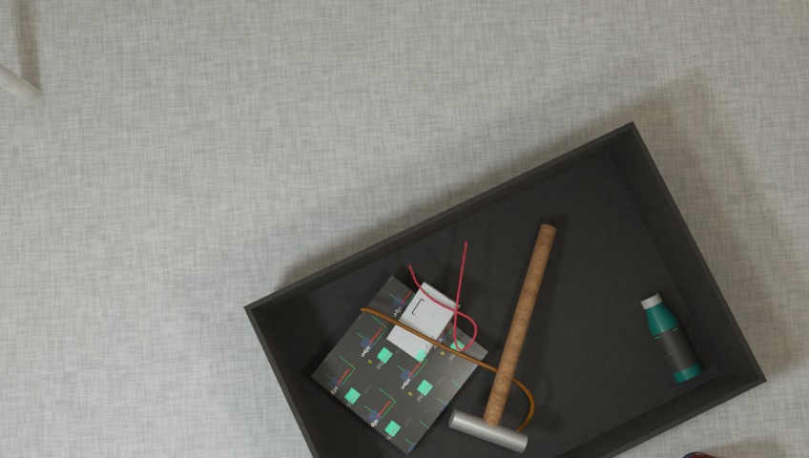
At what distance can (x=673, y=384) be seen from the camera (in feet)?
5.062

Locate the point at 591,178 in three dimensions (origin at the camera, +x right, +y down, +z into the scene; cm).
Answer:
(29.1, -7.8, 157.9)

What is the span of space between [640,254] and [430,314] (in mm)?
348

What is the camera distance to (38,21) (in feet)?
5.285

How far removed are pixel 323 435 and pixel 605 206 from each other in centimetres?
55.7

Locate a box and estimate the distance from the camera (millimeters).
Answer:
(423, 322), 1481 millimeters

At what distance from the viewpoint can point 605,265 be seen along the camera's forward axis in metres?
1.563

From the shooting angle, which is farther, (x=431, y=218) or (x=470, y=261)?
(x=470, y=261)

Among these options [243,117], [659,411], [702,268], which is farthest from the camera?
[243,117]

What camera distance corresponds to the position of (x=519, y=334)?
1470mm

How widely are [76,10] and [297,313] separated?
599 mm

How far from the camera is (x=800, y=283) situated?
1.563 metres

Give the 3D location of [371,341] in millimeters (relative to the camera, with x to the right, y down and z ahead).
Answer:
(-49, 167, 1511)

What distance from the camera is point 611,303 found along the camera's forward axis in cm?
155.7

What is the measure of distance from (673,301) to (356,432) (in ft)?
1.721

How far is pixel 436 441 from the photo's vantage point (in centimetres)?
153.3

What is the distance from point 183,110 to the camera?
1594mm
